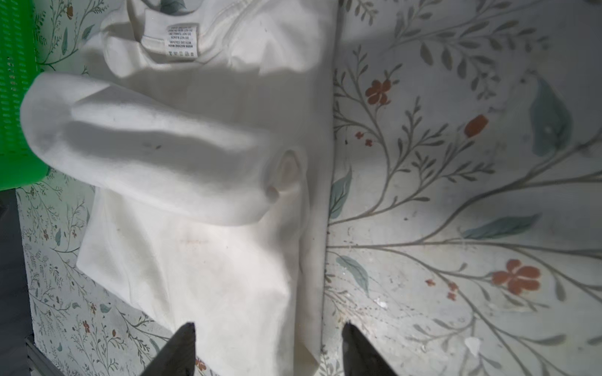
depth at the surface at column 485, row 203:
13.1 cm
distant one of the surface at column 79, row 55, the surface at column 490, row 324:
the surface at column 79, row 55
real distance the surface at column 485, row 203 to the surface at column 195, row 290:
17.6 cm
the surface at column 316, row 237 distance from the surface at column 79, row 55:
34.0 cm
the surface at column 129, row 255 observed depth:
19.4 cm
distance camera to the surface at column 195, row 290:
16.6 cm
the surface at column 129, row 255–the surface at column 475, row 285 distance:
23.9 cm
